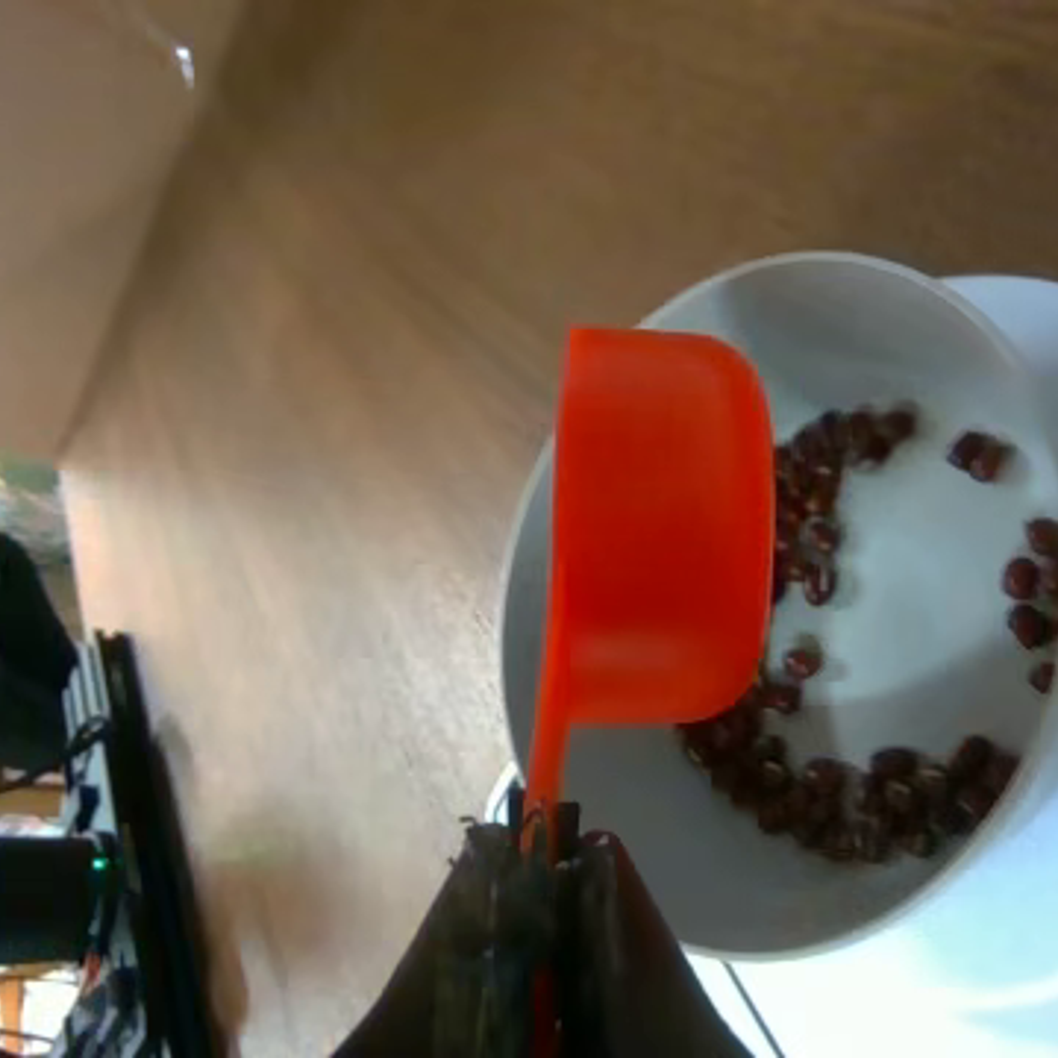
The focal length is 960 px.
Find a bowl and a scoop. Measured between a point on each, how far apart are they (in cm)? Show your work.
Bowl: pixel (853, 333), depth ≈ 18.3 cm
Scoop: pixel (659, 606), depth ≈ 10.7 cm
Gap across the image ≈ 6.5 cm
Depth gap = 18.3 − 10.7 = 7.6 cm
Distance = √(gap across the image² + depth gap²) = √(6.5² + 7.6²) = 10.0 cm
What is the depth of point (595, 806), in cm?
18.9
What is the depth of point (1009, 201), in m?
0.237
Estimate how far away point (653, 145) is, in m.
0.347
